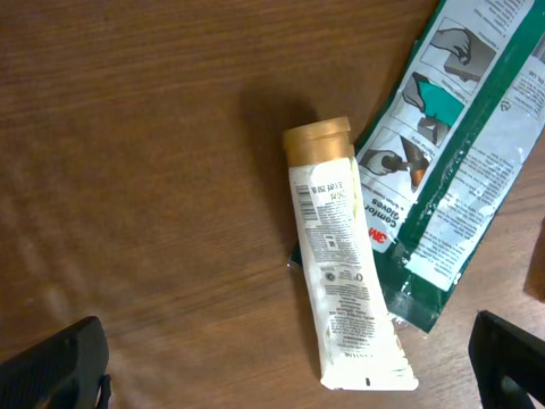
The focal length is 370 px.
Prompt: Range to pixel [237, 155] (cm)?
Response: 28.2 centimetres.

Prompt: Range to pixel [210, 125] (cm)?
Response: 27.8 centimetres.

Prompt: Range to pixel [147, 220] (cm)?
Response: 27.9 centimetres.

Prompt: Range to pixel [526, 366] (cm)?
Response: 7.2 centimetres.

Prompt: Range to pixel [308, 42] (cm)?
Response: 28.0 centimetres.

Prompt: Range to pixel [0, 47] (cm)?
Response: 25.8 centimetres.

